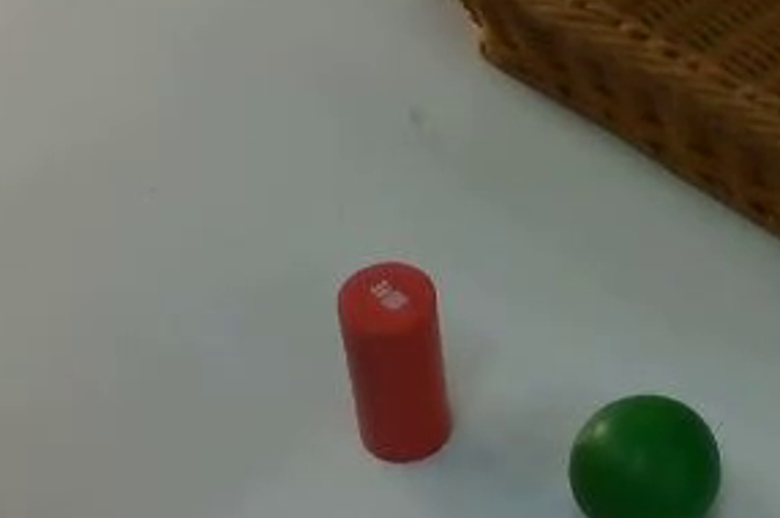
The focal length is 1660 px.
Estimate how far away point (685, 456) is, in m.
0.474
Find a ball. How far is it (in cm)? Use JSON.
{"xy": [645, 462], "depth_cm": 47.0}
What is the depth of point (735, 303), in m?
0.562
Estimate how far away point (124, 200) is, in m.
0.597
